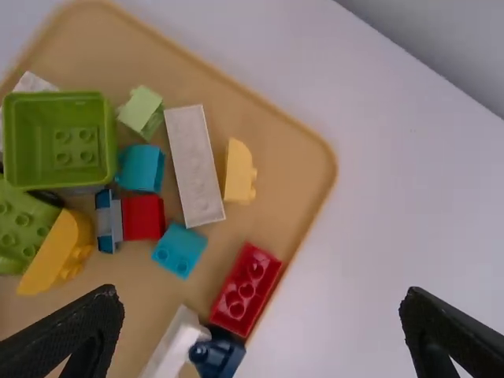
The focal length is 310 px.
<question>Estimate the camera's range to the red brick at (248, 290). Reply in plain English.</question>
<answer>Close to 237 mm.</answer>
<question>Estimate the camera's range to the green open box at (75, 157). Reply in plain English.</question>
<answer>Close to 226 mm.</answer>
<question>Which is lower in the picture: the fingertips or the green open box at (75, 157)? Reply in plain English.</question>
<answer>The fingertips are lower in the picture.</answer>
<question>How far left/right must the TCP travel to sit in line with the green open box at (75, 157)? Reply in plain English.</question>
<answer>For the green open box at (75, 157): 136 mm left.</answer>
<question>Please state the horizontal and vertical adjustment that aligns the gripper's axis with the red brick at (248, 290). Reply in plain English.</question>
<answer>To line the gripper up with the red brick at (248, 290) in its own frame, it should move 8 mm left and 101 mm down.</answer>
